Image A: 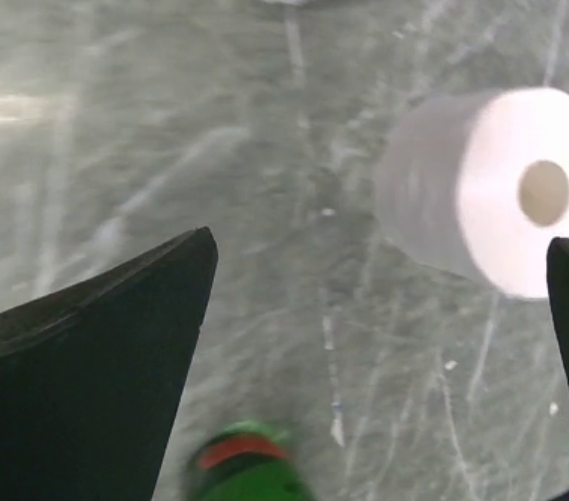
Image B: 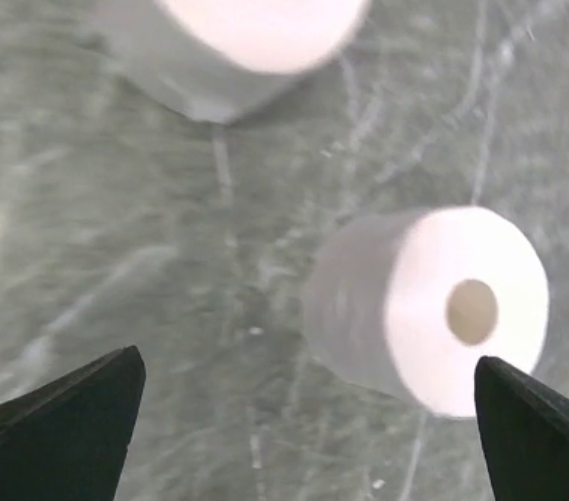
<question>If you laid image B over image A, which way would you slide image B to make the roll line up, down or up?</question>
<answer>up</answer>
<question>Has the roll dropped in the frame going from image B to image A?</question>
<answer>no</answer>
